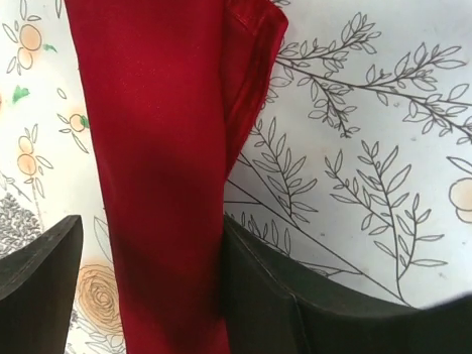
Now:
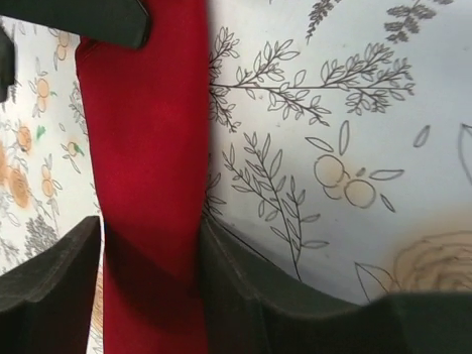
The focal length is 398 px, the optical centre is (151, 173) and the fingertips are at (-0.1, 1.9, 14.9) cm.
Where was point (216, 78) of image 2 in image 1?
[335, 72]
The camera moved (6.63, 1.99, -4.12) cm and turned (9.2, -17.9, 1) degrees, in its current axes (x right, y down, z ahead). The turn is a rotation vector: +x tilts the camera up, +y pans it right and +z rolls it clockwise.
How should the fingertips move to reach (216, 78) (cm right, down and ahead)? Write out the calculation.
Same point in image 1: (335, 72)
Lens distortion: small
With the camera's turn undone = (335, 72) rotated by (-9.2, 17.9, -1) degrees = (507, 118)
Shift in x = 507 - 216 = 291 px
Pixels from centre = 507 - 151 = 356 px
Depth = (focal length × move right - pixels from centre × move ahead) / shift = (398 × 6.63 - 356 × (-4.12)) / 291 = (2638.74 - (-1466.72)) / 291 = 4105.46 / 291 = 14.1 cm
Right of the camera = (x - centre x) × depth / focal length = (216 - 151) × 14.1 / 398 = 2.3 cm
Down from the camera = (y - centre y) × depth / focal length = (78 - 173) × 14.1 / 398 = -3.4 cm
Offset = (right, down, depth) - fingertips = (2.3, -3.4, 14.1) - (-0.1, 1.9, 14.9) = (2.4, -5.3, -0.8) cm
Would closing now pinch that exact spot? no
